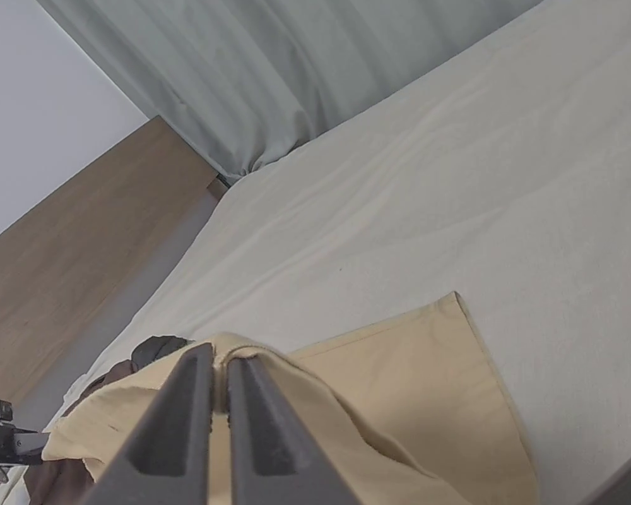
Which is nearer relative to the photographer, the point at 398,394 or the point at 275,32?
the point at 398,394

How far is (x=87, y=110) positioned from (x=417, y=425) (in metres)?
1.443

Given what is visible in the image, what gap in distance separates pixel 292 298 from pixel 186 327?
27.8cm

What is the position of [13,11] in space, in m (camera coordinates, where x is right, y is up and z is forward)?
(-1.304, 1.047, 0.769)

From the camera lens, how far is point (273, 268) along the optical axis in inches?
25.86

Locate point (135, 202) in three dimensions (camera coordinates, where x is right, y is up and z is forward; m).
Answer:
(-0.659, 0.167, 1.081)

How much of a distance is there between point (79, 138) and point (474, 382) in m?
1.367

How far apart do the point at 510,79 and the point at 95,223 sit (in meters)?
1.225

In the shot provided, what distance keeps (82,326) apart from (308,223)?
0.757 meters

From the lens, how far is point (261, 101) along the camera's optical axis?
112.7 cm

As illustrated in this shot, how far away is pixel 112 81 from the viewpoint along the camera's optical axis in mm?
1130

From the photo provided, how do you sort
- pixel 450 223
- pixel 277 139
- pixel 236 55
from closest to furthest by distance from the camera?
1. pixel 450 223
2. pixel 236 55
3. pixel 277 139

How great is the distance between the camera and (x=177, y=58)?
3.426 ft

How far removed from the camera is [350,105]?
3.524 feet

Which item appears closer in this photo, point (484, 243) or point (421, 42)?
point (484, 243)

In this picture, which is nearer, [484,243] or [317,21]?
[484,243]

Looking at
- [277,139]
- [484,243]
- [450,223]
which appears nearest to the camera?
[484,243]

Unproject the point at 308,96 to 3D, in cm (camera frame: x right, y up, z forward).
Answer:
(-0.6, 54.4, 108.5)

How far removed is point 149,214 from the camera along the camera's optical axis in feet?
3.649

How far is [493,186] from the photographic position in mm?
435

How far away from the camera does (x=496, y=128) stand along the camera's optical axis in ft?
1.675

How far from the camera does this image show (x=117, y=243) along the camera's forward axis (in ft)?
3.255

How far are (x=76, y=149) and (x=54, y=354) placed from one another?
2.491 ft
